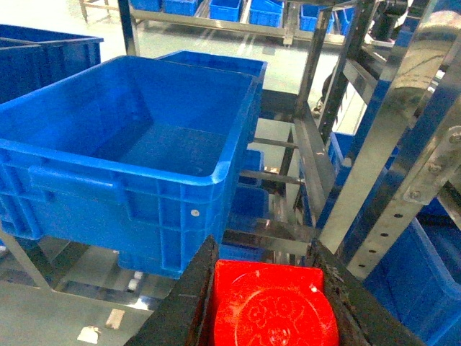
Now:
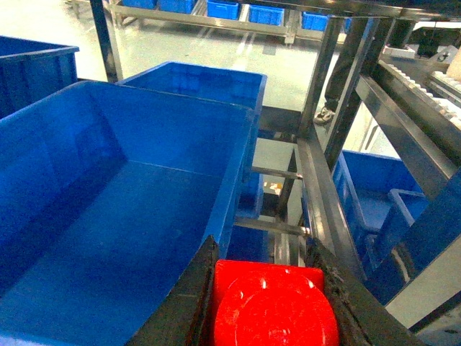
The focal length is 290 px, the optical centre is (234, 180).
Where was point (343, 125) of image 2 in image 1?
[333, 106]
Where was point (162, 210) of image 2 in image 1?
[184, 156]
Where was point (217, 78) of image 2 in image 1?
[223, 64]
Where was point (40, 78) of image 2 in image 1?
[73, 62]
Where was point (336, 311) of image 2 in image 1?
on the gripper
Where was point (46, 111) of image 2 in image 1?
[99, 74]
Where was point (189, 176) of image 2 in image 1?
[204, 135]
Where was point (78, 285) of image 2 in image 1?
hidden
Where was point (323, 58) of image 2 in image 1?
[315, 46]
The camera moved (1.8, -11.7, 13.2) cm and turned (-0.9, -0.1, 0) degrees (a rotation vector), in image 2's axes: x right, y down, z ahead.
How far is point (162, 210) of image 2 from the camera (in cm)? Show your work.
In image 1: (184, 156)
Lens distortion: small
Corrected for the turn = (184, 156) rotated by (0.9, 0.1, 0) degrees = (184, 151)
Parallax in y = 151 - 210 = -59 px
Pixels from centre = 151 - 180 = -29 px
Depth = (focal length * move down - pixels from centre * move ahead) / parallax = (290 * (-11.7) - (-29) * 13.2) / (-59) = (-3393 - (-382.8)) / (-59) = -3010.2 / (-59) = 51.0 cm
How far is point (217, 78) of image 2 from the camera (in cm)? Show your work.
In image 1: (223, 64)
Lens distortion: small
Corrected for the turn = (223, 64) rotated by (0.9, 0.1, 0) degrees = (223, 59)
Parallax in y = 59 - 78 = -19 px
Pixels from centre = 59 - 180 = -121 px
Depth = (focal length * move down - pixels from centre * move ahead) / parallax = (290 * (-11.7) - (-121) * 13.2) / (-19) = (-3393 - (-1597.2)) / (-19) = -1795.8 / (-19) = 94.5 cm
